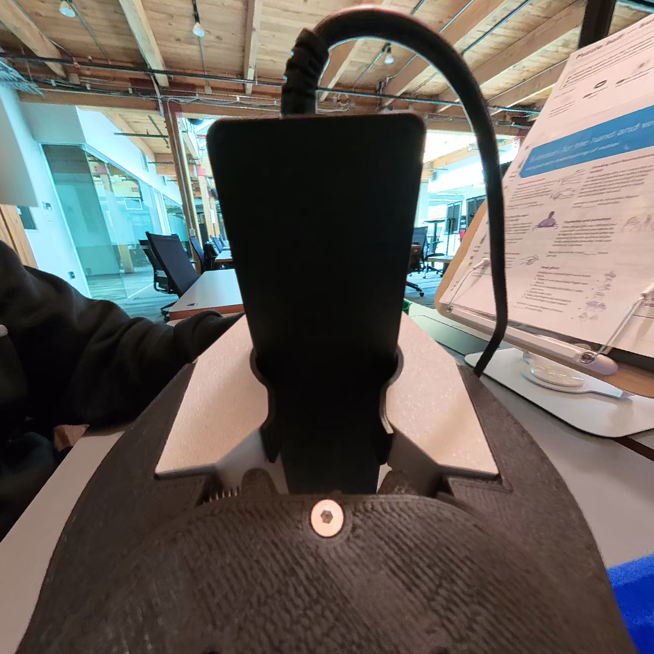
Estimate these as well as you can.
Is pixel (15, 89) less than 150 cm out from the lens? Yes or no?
no

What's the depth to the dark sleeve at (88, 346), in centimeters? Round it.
36 cm, roughly.

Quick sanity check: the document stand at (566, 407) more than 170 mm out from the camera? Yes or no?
yes

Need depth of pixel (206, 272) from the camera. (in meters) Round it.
Estimated at 1.82 m.

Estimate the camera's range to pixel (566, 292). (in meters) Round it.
I'd say 0.31 m.

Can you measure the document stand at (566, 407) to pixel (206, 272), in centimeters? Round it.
Around 189 cm, point to point.

